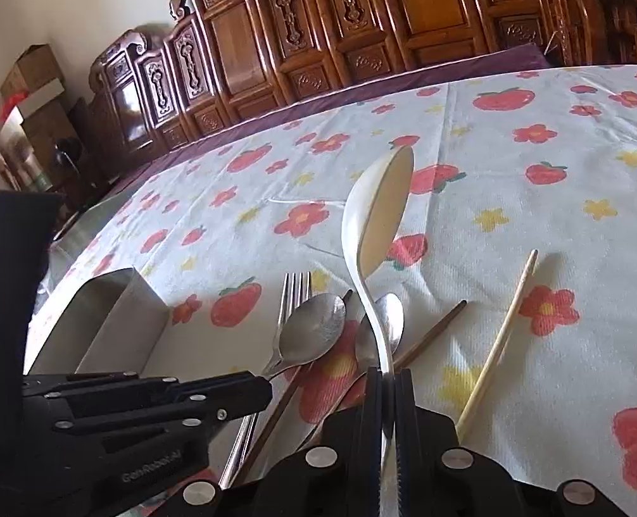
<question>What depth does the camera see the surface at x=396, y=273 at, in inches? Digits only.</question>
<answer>10.1</answer>
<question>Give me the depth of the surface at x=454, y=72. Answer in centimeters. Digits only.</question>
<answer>90.3</answer>
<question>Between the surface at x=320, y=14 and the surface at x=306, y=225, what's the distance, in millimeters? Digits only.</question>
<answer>1081</answer>
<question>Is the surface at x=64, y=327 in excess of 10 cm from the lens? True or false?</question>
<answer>True</answer>
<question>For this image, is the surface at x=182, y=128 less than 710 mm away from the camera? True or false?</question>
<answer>False</answer>
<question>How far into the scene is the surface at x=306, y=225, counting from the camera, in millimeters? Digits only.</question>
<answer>354</answer>
